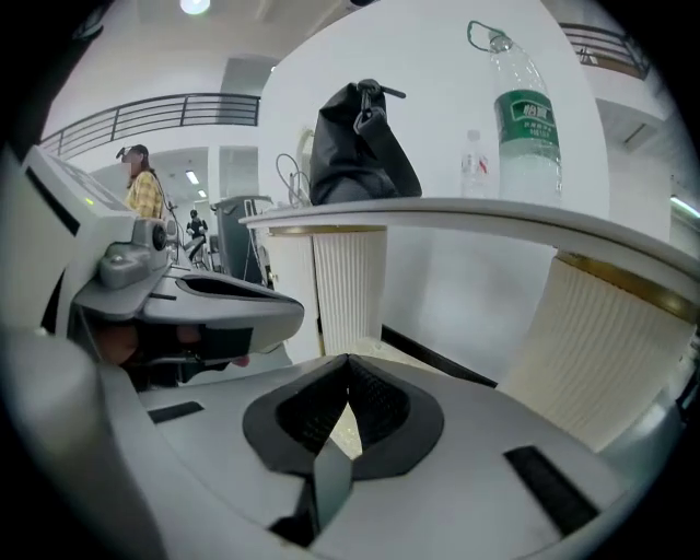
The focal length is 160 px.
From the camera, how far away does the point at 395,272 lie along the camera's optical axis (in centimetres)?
85.9

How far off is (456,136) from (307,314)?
809 mm

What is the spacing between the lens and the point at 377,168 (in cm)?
26.5

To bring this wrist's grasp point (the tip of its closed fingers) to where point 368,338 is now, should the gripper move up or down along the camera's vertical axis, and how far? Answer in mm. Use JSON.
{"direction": "down", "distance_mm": 154}

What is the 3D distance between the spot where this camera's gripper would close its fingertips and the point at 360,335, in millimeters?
421

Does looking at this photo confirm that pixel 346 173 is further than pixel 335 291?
No

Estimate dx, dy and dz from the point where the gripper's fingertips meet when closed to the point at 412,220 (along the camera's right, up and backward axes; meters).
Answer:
(0.070, 0.107, -0.048)

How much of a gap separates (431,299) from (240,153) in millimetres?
4174

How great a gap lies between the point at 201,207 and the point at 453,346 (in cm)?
463.3

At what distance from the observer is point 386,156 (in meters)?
0.197

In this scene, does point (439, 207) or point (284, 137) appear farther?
point (284, 137)

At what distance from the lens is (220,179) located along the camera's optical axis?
254.7 cm

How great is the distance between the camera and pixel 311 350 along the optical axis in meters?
0.488

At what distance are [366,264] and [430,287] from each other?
0.439 metres

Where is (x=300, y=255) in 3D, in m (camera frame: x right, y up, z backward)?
(-0.120, 0.048, -0.391)

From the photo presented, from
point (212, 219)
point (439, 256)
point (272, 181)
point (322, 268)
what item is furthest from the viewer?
point (212, 219)

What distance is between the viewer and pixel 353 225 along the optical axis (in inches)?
15.08

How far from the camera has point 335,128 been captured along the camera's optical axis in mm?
237

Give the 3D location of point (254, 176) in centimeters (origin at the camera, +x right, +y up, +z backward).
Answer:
(-201.3, 207.9, -290.8)

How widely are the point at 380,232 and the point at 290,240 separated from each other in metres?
0.238

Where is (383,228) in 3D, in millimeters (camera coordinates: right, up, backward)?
(96, 133, -455)

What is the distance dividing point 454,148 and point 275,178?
211.3 centimetres

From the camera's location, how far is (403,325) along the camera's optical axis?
891 millimetres

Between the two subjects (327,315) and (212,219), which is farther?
(212,219)

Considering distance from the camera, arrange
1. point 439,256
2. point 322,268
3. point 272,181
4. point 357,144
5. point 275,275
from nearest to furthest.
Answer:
point 357,144, point 322,268, point 275,275, point 439,256, point 272,181

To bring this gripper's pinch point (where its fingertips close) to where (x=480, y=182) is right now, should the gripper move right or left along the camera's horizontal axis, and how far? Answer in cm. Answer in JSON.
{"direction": "right", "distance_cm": 32.1}

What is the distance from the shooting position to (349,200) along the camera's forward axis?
0.288 metres
